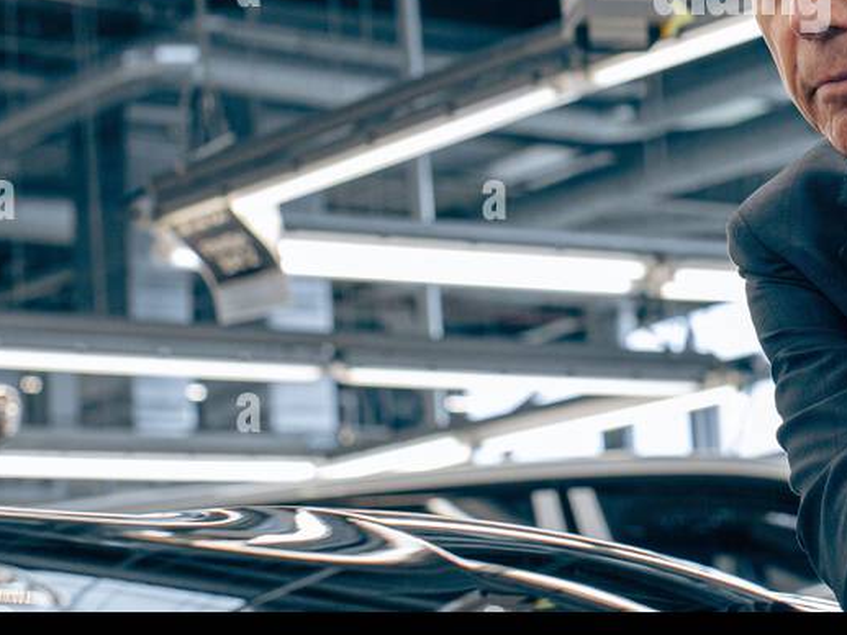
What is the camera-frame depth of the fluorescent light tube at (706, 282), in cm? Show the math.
Edges: (660, 284), (744, 290)
True span across the line of sight ≈ 26.1 cm
Span in pixels = sqrt((744 - 660)^2 + (290 - 284)^2) = 84 px
Focal length ≈ 2290 px
Depth = focal length * true span / span in pixels = 2290 * 26.1 / 84 = 711.5 cm
